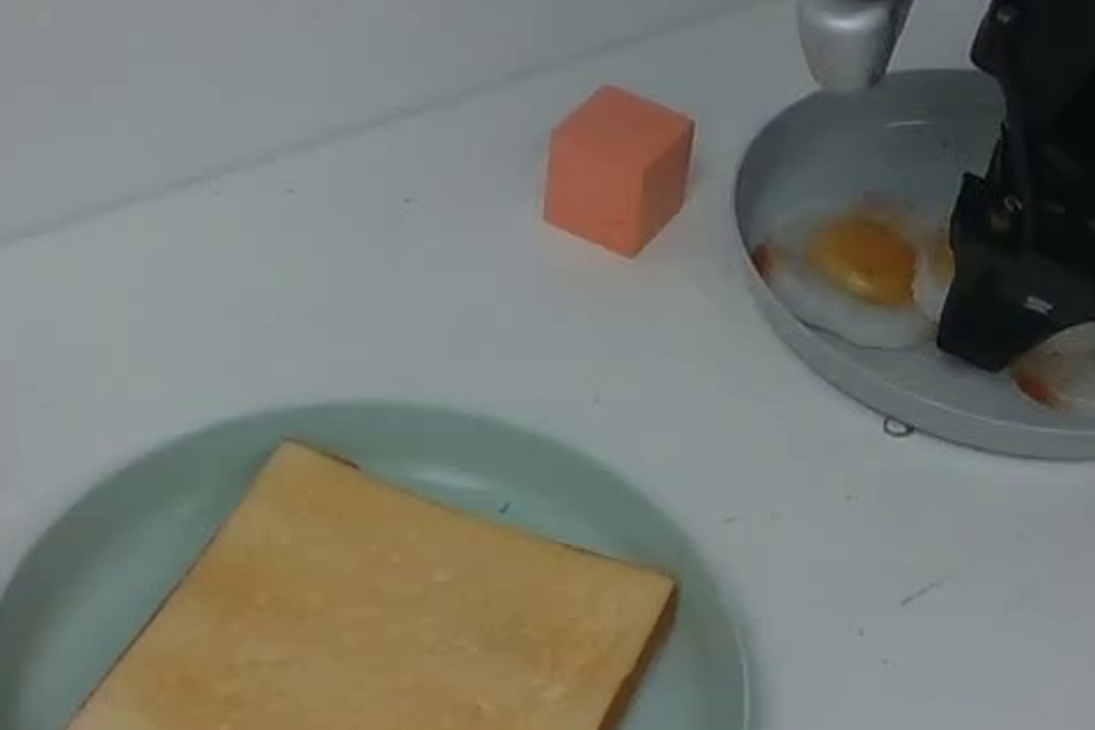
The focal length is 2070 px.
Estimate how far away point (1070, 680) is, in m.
0.56
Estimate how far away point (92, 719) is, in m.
0.49
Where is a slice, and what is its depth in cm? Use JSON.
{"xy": [356, 708], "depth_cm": 49.8}
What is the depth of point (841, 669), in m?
0.55
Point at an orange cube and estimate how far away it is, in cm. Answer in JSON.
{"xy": [620, 141], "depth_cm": 66.0}
